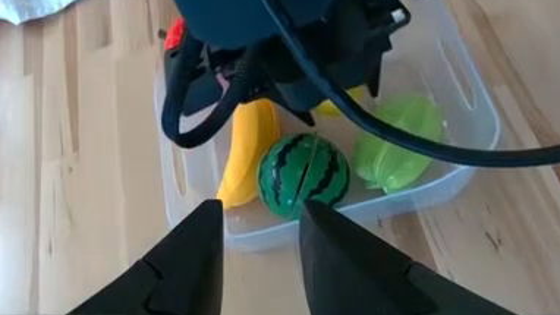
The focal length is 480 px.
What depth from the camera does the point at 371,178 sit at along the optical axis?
0.330m

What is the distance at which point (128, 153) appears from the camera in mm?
416

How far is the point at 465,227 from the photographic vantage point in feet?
1.065

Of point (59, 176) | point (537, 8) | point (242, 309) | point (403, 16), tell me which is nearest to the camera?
point (403, 16)

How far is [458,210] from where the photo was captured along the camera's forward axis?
1.082 feet

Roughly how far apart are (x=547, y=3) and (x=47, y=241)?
446 millimetres

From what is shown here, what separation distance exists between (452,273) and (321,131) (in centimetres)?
13.2

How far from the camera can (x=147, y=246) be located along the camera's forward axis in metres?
0.375

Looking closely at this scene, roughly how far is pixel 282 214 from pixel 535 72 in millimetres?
206

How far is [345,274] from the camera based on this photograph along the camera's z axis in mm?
79

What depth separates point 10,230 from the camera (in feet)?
1.361

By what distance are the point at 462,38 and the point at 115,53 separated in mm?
322

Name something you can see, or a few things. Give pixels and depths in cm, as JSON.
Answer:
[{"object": "yellow banana", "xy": [251, 153], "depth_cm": 33.8}]

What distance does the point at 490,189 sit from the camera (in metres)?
0.330

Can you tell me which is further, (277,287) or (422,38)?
(422,38)

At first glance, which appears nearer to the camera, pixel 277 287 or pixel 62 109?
pixel 277 287

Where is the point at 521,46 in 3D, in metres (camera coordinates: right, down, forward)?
(0.174, -0.082, 0.363)

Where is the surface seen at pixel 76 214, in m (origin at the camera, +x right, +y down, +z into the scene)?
(-0.180, 0.051, 0.404)
